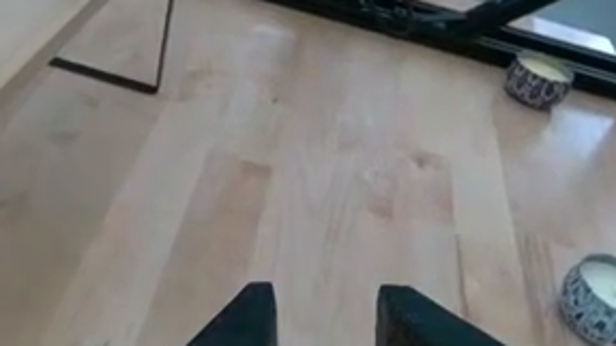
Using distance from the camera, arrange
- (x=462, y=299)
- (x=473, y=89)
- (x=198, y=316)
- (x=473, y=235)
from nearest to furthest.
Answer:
(x=198, y=316), (x=462, y=299), (x=473, y=235), (x=473, y=89)

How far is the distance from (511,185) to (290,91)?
0.203m

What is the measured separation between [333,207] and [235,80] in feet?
0.554

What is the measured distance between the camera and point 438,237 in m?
0.509

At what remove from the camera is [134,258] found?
413mm

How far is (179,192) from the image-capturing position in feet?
1.550

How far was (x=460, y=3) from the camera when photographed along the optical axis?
89.8cm

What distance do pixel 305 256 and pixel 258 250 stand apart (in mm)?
31

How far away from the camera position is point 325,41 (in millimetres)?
707

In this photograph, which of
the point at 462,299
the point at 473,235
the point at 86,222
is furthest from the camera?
the point at 473,235

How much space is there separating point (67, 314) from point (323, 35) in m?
0.437

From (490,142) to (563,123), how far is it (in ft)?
0.361

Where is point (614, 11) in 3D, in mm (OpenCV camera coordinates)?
(1237, -652, 2910)

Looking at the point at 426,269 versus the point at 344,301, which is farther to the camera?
the point at 426,269

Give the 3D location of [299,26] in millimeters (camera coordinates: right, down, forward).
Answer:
(-10, -150, 719)

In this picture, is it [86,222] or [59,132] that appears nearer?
[86,222]

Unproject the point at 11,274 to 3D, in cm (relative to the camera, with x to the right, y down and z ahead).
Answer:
(-16.7, 5.7, 37.9)

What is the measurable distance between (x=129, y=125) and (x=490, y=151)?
12.28 inches

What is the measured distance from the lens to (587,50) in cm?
82.4

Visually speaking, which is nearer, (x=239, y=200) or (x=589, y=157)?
(x=239, y=200)

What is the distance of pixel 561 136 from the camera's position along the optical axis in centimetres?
67.8

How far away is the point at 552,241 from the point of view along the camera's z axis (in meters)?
0.542

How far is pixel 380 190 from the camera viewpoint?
536mm
